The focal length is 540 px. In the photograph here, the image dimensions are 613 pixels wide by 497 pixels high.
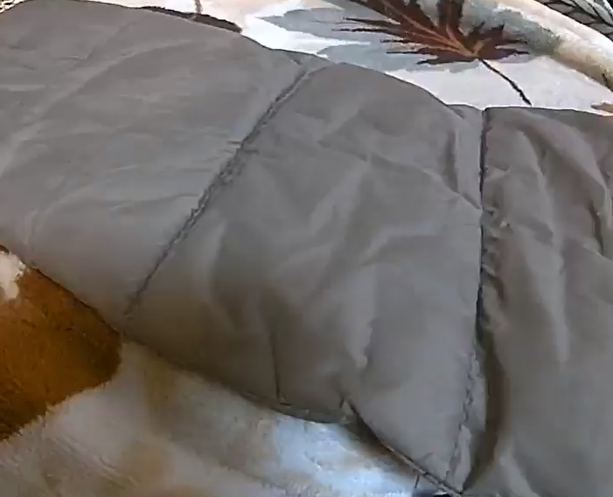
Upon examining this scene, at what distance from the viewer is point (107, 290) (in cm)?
11.8

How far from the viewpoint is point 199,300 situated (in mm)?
117

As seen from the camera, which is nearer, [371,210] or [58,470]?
[58,470]

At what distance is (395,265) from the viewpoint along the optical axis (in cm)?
12.6

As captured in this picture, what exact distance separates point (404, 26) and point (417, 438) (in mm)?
265

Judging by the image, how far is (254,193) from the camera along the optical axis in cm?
14.3

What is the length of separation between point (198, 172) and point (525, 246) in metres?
0.089

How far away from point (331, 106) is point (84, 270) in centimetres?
10.4

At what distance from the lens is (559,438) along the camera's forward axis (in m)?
0.092

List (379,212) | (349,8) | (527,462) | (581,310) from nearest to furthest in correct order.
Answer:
(527,462) < (581,310) < (379,212) < (349,8)

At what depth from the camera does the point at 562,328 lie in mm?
109

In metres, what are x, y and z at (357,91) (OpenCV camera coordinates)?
(0.021, -0.059, 0.197)

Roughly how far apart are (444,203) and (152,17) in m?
0.155

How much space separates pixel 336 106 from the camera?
18.4 centimetres

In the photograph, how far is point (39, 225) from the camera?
127 mm

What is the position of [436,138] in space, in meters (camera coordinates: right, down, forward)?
(0.043, -0.037, 0.171)

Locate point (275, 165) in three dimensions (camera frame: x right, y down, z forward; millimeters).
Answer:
(-8, -24, 153)

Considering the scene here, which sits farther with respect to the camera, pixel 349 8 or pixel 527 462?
pixel 349 8

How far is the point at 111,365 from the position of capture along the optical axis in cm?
11.8

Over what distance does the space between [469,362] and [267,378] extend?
0.042 metres

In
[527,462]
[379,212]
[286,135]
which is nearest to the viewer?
[527,462]

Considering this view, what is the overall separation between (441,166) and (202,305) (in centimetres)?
8.4

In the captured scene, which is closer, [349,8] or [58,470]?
[58,470]
